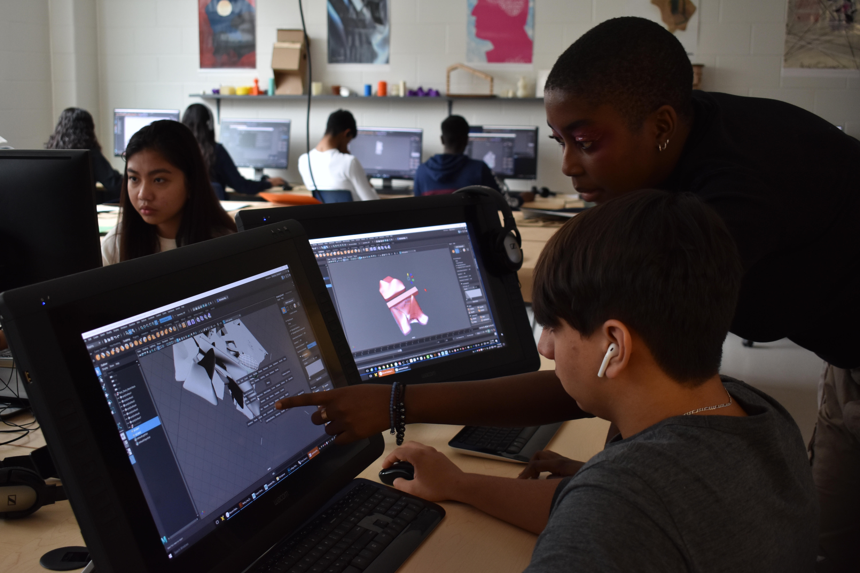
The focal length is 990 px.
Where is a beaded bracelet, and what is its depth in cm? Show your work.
Location: (397, 411)
Edge pixels: (397, 382), (399, 445)
Size in pixels = sqrt((399 - 397)**2 + (445 - 382)**2) = 63 px
Physical size ~ 10.2 cm
Depth = focal length * physical size / size in pixels = 990 * 10.2 / 63 = 160.3 cm
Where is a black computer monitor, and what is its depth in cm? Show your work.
Location: (416, 287)
Edge pixels: (241, 212), (537, 364)
Size in pixels = sqrt((537 - 241)**2 + (364 - 212)**2) = 333 px
Physical size ~ 63.4 cm
Depth = focal length * physical size / size in pixels = 990 * 63.4 / 333 = 188.5 cm
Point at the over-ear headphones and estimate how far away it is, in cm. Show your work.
Location: (504, 235)
Edge pixels: (481, 185), (518, 269)
Size in pixels = sqrt((518 - 481)**2 + (269 - 185)**2) = 92 px
Physical size ~ 18.4 cm
Depth = focal length * physical size / size in pixels = 990 * 18.4 / 92 = 198.0 cm
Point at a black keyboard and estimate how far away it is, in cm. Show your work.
Location: (495, 438)
Edge pixels: (453, 438), (530, 438)
Size in pixels = 530 - 453 = 77 px
Physical size ~ 14.4 cm
Depth = focal length * physical size / size in pixels = 990 * 14.4 / 77 = 185.1 cm
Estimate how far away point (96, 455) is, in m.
1.228
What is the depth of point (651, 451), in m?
1.259
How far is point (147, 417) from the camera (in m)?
1.289
